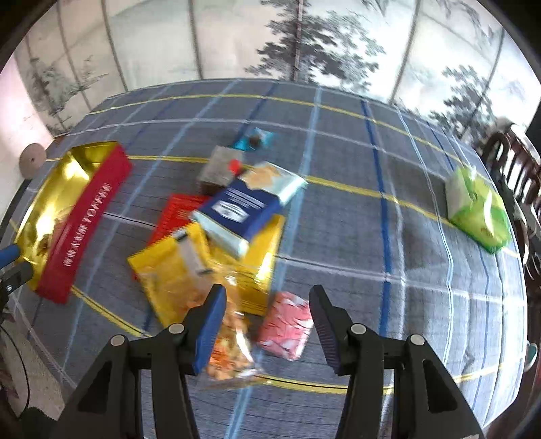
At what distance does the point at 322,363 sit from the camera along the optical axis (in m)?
0.14

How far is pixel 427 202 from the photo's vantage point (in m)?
0.23

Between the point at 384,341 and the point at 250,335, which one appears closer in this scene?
the point at 384,341

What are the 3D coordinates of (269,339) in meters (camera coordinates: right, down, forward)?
(0.002, 0.077, 0.137)

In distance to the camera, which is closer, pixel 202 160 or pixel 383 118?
pixel 202 160

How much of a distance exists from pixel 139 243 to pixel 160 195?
0.223ft

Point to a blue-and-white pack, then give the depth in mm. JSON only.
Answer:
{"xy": [243, 203], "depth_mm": 186}

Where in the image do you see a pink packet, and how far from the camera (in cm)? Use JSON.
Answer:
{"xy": [287, 324], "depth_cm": 14.2}

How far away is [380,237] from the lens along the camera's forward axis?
202 millimetres

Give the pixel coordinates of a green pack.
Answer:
(477, 206)

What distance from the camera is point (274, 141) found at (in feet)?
0.91

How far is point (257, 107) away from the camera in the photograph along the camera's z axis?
0.33 m

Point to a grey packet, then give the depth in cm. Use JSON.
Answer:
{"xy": [219, 165], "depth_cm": 21.5}

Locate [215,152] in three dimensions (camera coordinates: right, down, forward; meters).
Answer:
(-0.060, -0.096, 0.226)

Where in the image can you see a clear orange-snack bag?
(230, 344)

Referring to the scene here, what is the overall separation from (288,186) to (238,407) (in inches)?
8.39

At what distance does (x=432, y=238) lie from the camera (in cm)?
20.1

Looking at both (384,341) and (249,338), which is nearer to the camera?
(384,341)

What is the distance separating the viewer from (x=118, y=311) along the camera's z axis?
0.520 feet

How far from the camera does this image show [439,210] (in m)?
0.23

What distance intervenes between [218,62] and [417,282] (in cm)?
111.4

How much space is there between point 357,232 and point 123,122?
512mm

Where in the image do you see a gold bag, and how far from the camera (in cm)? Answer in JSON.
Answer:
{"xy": [175, 270], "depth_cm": 15.2}
